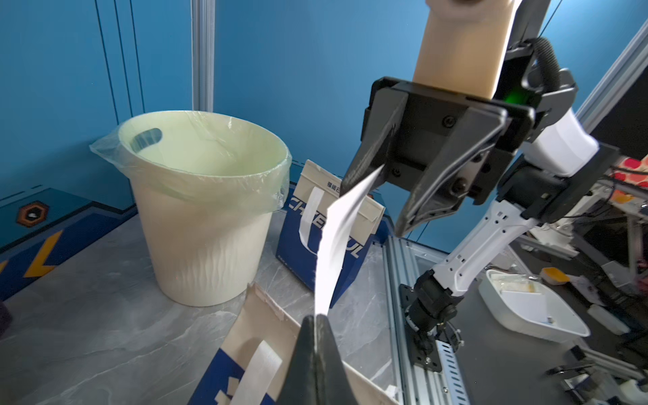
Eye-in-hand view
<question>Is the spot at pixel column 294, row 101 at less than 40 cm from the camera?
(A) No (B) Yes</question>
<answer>A</answer>
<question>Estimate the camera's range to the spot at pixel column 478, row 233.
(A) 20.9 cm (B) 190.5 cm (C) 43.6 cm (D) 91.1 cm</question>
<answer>C</answer>
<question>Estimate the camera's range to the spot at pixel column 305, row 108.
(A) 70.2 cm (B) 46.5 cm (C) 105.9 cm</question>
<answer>A</answer>
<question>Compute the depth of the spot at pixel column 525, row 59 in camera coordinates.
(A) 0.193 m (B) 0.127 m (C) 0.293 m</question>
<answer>A</answer>
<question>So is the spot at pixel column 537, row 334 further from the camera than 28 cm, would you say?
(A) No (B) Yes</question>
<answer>B</answer>
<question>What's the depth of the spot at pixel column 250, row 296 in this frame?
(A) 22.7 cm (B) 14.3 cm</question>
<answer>A</answer>
